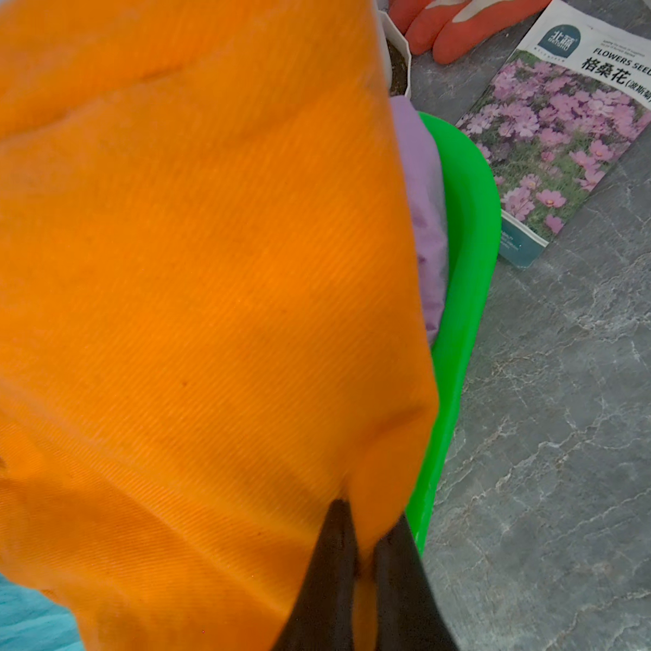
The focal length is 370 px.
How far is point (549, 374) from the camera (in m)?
0.24
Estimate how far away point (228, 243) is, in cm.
6.7
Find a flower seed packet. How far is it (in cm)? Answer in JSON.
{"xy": [582, 84], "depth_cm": 25.5}
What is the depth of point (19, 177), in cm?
7.3
